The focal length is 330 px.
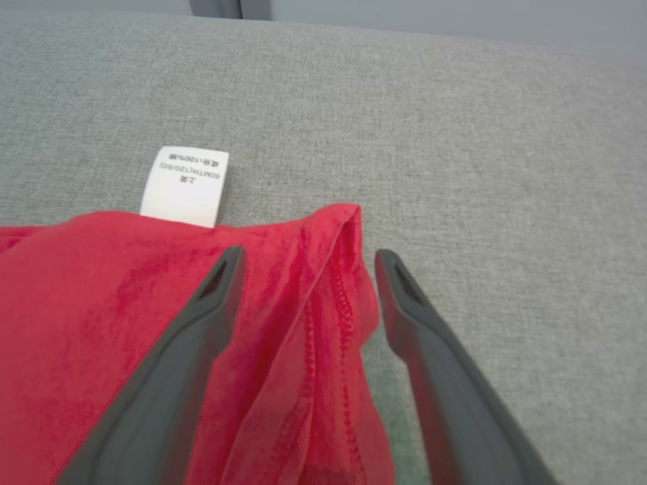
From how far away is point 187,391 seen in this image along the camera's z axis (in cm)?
6.4

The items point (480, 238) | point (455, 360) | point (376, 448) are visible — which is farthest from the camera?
point (480, 238)

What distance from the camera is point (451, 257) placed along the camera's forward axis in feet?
0.436

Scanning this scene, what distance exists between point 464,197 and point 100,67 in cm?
19.4

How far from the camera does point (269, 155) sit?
0.146 metres

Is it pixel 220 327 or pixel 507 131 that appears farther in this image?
pixel 507 131

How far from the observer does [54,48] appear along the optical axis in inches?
6.73

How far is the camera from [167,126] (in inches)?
5.88

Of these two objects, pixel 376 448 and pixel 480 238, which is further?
pixel 480 238

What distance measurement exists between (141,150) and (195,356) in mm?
112

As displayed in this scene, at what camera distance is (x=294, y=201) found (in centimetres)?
13.7

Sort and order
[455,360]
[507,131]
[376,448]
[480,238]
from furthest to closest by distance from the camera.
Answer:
1. [507,131]
2. [480,238]
3. [376,448]
4. [455,360]

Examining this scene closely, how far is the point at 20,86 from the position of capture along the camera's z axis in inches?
6.14

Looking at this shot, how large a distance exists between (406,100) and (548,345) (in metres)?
0.125

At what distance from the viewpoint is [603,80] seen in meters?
0.186

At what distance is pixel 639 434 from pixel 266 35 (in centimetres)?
24.7

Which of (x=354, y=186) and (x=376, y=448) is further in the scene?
(x=354, y=186)

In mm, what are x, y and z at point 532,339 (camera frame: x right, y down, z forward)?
(78, 36, 124)

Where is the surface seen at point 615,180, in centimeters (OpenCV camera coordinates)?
(13.9, -3.0, 15.6)

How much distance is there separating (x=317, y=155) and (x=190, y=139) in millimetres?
58

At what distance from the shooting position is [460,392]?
6.4 centimetres

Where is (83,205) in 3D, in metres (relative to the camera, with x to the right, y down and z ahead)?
(-0.098, -0.015, 0.130)
